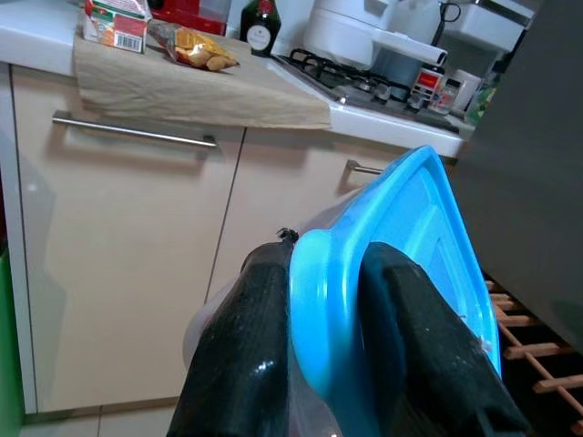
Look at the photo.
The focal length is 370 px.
Input: Between the spot at pixel (224, 332) and the spot at pixel (414, 135), what's the distance? I need it in millimeters. Digits only.
Output: 628
Input: Straight-line distance, the spot at pixel (306, 313) to the spot at pixel (404, 161)? I need it in millimeters. Digits only.
Output: 95
Input: is the spot at pixel (404, 161) more distant from the lens than the spot at pixel (254, 133)
Answer yes or no.
Output: No.
Input: Is the distance from the camera to the spot at pixel (224, 332) greater than the distance to the spot at pixel (414, 135)? Answer yes or no.
Output: No.
Input: The spot at pixel (445, 322) and the spot at pixel (254, 133): distance? I need it in millimeters. Digits only.
Output: 515
Input: which is deeper the spot at pixel (445, 322) or the spot at pixel (148, 171)
Output: spot at pixel (148, 171)
Input: depth of the spot at pixel (306, 313)
I need it in millimeters. Digits only.
Output: 74
